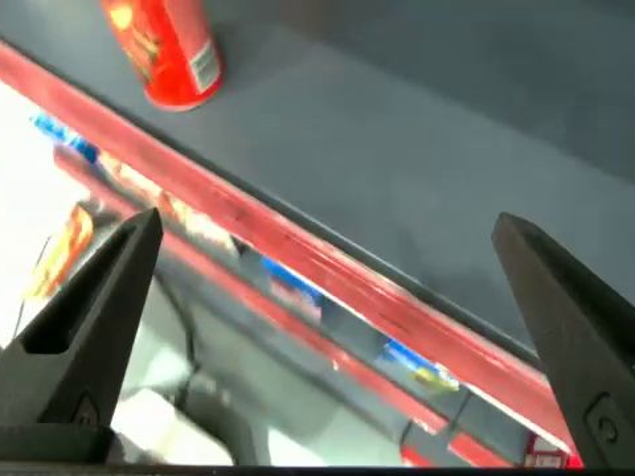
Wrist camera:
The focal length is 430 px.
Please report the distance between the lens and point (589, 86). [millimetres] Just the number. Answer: 332
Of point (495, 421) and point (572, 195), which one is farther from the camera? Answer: point (495, 421)
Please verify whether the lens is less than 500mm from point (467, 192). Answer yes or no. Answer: yes
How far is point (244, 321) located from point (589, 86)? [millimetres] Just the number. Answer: 924
